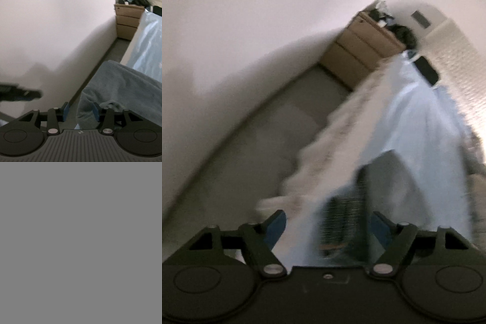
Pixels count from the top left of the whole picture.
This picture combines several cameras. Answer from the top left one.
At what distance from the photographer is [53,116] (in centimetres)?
7.7

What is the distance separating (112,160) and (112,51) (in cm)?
128.7

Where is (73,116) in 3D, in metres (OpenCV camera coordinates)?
(-0.080, 0.361, 0.905)

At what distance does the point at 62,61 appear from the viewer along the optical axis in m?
0.725

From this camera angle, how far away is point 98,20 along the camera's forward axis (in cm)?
82.8

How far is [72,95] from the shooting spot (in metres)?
0.995

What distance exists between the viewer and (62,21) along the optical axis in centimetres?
56.1

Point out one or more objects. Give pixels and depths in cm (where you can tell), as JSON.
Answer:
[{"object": "pale wall", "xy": [38, 37], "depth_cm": 48.8}, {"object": "grey-blue knit garment", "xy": [129, 89]}]

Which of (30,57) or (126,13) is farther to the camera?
(126,13)

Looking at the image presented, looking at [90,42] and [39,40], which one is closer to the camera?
[39,40]

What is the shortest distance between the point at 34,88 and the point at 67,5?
0.651 metres

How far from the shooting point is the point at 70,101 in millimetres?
1001

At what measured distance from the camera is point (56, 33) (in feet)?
1.886

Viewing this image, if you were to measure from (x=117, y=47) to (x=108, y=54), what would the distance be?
20.0 centimetres

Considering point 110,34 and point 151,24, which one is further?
point 110,34

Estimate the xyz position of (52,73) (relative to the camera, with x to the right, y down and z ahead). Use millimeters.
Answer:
(-218, -62, 699)

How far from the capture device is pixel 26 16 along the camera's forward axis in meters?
0.358

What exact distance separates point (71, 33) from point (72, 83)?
48.3 cm
